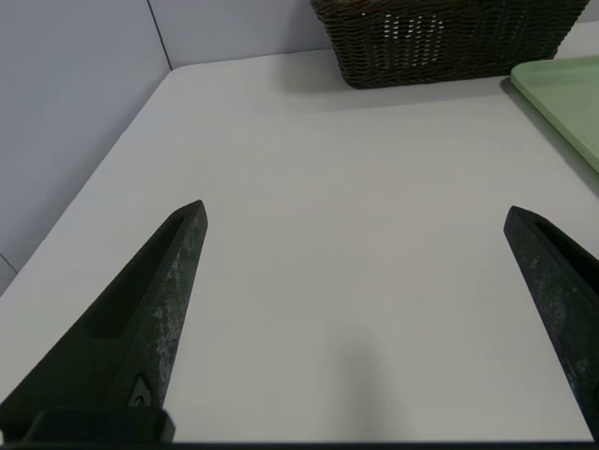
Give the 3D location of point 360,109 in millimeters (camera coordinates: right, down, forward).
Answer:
(65, -120, 417)

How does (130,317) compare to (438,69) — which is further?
(438,69)

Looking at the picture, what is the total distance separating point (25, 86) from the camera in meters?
0.336

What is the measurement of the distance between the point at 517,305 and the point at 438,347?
0.171 ft

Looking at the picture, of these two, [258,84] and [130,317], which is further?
[258,84]

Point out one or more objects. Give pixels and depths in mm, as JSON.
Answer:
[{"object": "dark basket", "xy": [449, 44], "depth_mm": 406}]

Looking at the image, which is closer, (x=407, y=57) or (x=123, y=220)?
(x=123, y=220)

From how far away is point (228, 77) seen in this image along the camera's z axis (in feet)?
1.777

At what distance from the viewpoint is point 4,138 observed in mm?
312

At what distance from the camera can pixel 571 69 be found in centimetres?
41.9

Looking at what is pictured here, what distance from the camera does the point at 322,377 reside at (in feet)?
0.650

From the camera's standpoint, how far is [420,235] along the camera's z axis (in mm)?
263

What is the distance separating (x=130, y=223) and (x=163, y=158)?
0.096m

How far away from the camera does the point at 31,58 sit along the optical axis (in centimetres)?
34.4

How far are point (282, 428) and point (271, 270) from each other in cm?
9.9

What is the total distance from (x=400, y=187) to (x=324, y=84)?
227 millimetres

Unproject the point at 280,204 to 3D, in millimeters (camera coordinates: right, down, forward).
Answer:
(-14, -16, 311)

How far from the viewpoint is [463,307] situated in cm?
21.6
